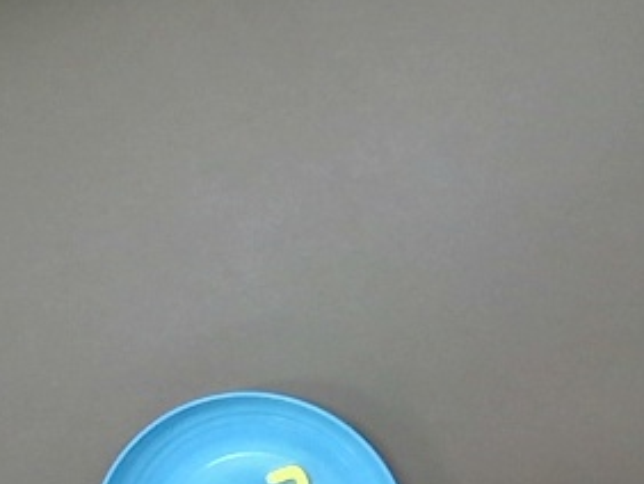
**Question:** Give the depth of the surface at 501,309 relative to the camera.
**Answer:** Approx. 54.7 cm

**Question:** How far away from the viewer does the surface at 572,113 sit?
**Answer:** Approx. 55.8 cm

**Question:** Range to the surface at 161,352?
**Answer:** Approx. 55.7 cm

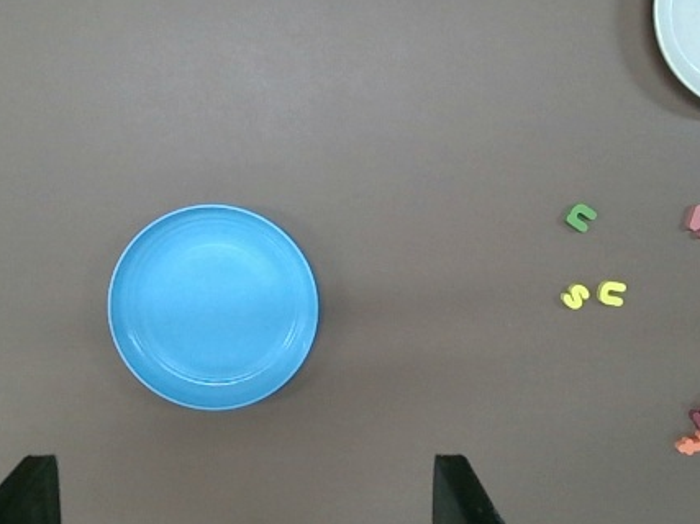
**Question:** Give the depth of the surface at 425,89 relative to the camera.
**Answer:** Approx. 60.7 cm

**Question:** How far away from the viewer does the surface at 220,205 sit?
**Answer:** Approx. 57.5 cm

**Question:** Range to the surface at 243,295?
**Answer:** Approx. 61.2 cm

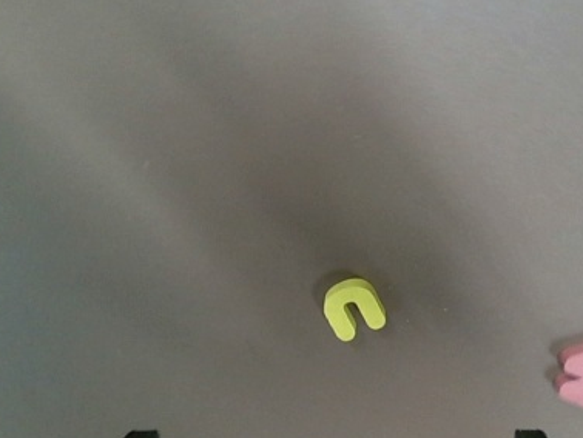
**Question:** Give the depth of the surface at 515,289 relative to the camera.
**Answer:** Approx. 25.1 cm

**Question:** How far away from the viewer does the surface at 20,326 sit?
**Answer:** Approx. 28.6 cm

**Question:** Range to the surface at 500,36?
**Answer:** Approx. 21.6 cm

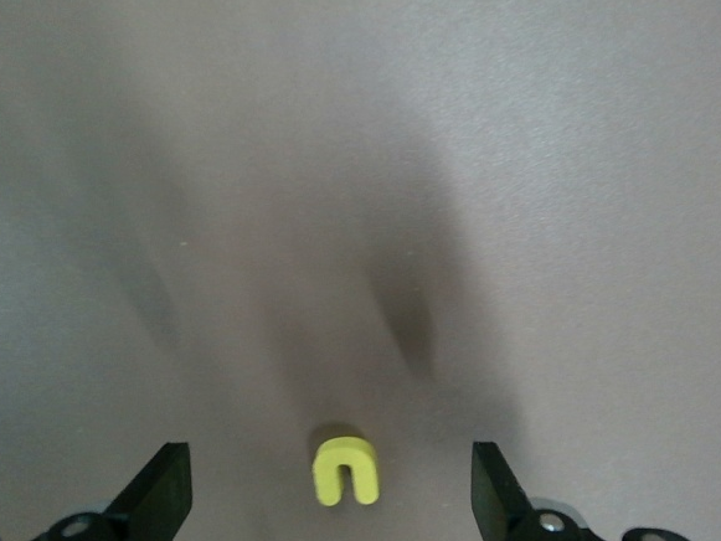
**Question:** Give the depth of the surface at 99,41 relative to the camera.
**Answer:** Approx. 16.4 cm

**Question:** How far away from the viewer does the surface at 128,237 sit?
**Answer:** Approx. 17.7 cm

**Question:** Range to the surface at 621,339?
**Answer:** Approx. 16.5 cm

